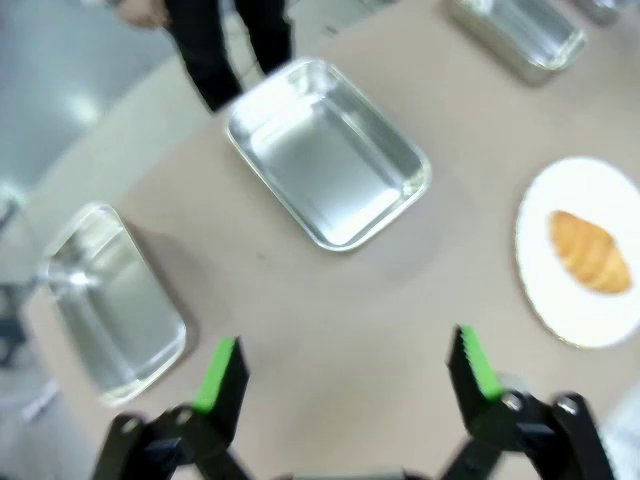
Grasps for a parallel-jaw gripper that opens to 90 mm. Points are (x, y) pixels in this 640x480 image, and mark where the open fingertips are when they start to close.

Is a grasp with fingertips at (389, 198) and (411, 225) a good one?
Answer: Yes

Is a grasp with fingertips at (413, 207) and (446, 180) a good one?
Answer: No

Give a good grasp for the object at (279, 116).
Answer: [[341, 126], [377, 100]]

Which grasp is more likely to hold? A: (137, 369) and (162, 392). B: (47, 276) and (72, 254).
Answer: A

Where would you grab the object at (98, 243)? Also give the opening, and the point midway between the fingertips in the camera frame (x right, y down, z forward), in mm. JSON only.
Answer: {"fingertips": [[136, 270], [169, 244]], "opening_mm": 48, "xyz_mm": [-174, 13, 349]}

